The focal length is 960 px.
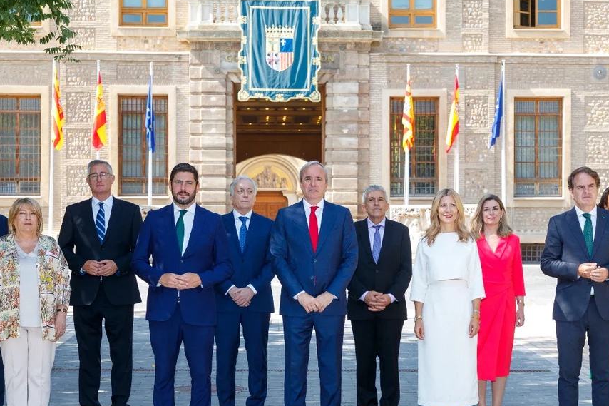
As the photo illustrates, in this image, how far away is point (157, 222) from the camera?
7038 mm

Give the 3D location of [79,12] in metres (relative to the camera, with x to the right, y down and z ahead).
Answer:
(-6.02, -5.09, 25.63)

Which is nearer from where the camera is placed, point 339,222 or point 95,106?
point 339,222

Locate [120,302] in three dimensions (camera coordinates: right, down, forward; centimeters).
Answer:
(-146, 80, 762)

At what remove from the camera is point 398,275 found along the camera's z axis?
796 centimetres

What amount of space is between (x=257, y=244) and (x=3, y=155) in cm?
1930

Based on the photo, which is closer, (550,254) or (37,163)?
(550,254)

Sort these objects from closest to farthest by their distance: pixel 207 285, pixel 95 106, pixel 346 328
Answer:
pixel 207 285 → pixel 346 328 → pixel 95 106

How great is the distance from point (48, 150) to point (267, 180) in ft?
40.8

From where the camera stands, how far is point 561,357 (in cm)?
709

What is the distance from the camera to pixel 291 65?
25.0 meters

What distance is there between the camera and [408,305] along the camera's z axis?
17.5 metres

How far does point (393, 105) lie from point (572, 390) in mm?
19592

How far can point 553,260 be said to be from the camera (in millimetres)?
7268

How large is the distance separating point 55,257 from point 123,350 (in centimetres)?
111

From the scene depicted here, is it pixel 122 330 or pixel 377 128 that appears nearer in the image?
pixel 122 330

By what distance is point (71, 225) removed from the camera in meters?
7.77

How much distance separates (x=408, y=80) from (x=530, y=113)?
389cm

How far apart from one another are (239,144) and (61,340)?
1073 inches

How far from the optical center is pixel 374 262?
795cm

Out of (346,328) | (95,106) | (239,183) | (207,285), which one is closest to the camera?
(207,285)

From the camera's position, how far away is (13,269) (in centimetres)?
688

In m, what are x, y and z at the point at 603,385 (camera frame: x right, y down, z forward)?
(2.19, 1.34, 7.04)
